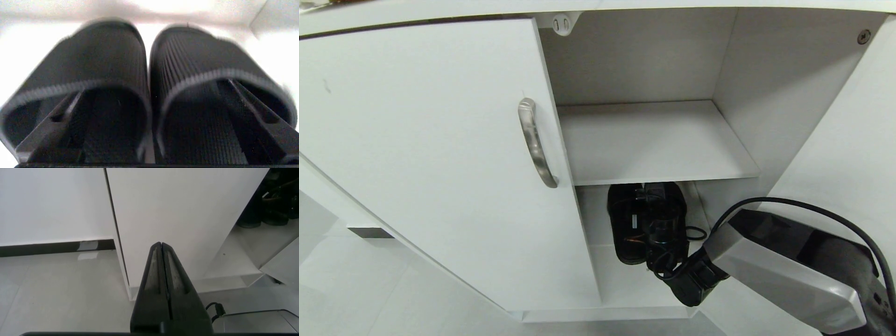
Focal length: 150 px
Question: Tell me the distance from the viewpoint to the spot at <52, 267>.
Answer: approximately 0.614 m

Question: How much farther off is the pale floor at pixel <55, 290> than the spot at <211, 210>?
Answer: approximately 0.282 m

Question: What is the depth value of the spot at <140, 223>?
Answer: approximately 0.273 m

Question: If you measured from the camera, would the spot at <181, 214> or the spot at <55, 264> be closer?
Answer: the spot at <181, 214>

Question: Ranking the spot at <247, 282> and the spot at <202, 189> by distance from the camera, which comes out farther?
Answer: the spot at <247, 282>

